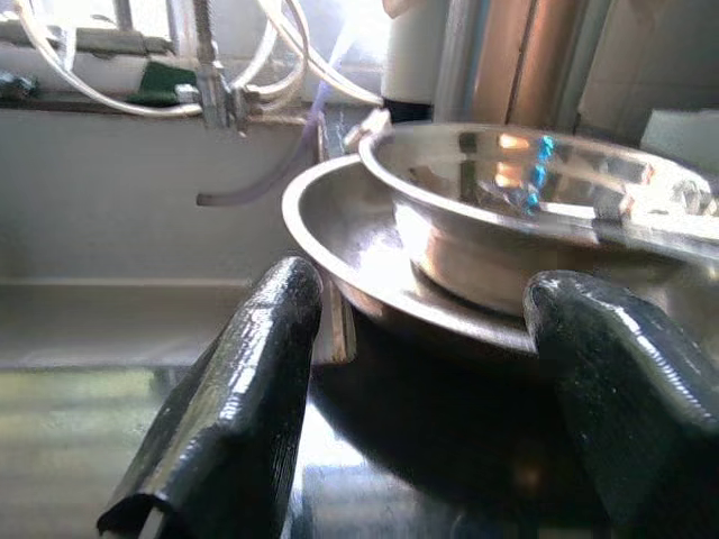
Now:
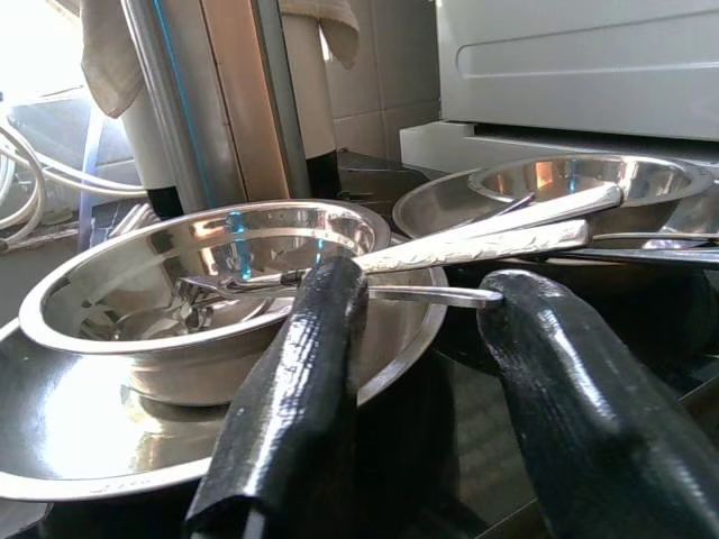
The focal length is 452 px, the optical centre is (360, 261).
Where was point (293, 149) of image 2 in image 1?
[570, 99]
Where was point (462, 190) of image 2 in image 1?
out of view
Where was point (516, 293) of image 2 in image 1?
on the gripper
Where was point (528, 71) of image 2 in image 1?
out of view
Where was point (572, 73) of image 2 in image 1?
out of view
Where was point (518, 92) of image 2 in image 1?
out of view
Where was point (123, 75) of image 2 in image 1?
out of view
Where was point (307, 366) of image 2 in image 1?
moved
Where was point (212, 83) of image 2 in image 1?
[523, 0]
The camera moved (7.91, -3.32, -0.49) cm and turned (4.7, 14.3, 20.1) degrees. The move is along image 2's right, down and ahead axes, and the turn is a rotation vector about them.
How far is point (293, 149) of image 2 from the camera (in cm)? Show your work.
Same point in image 1: (570, 99)
Lens distortion: small
With the camera's turn undone = (570, 99) rotated by (-4.7, -14.3, -20.1) degrees = (389, 110)
Shift in x = 389 − 293 = 96 px
Pixels from centre = 389 − 360 = 29 px
Depth = (focal length × move right − pixels from centre × move ahead) ÷ shift = (452 × 7.91 − 29 × (-0.49)) ÷ 96 = (3575.32 − (-14.21)) ÷ 96 = 3589.53 ÷ 96 = 37.4 cm
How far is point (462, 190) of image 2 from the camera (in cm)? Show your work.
Same point in image 1: out of view, so can't triangulate
Depth ≈ 30.9 cm
